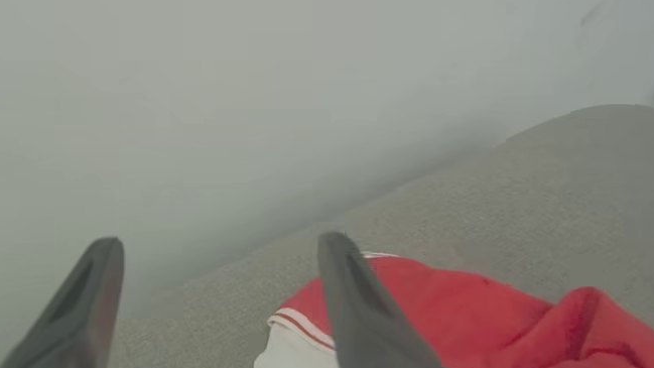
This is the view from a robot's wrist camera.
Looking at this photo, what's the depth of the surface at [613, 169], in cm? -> ~53.0 centimeters
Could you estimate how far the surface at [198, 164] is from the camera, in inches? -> ~17.7 inches
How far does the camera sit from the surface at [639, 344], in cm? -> ~27.5 centimeters
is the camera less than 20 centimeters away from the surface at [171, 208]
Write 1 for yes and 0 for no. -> 0
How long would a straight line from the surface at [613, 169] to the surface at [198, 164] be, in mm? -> ~403 millimeters
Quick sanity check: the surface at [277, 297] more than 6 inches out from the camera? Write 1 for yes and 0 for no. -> 1
